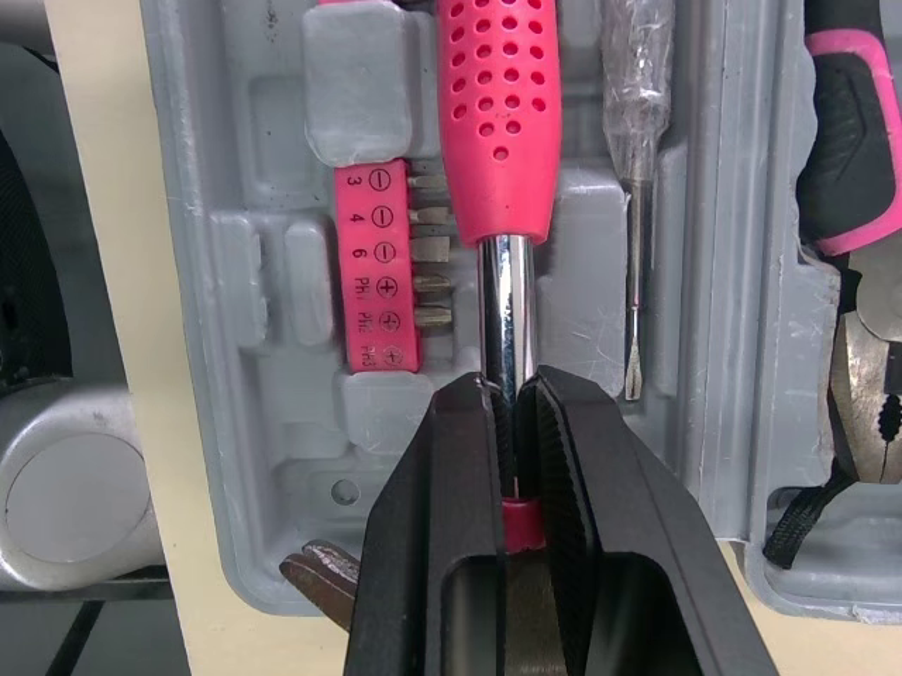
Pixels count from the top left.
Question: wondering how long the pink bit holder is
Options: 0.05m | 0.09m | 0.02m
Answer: 0.05m

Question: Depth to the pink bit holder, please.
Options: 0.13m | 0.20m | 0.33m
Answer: 0.13m

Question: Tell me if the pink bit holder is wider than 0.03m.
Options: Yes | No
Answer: No

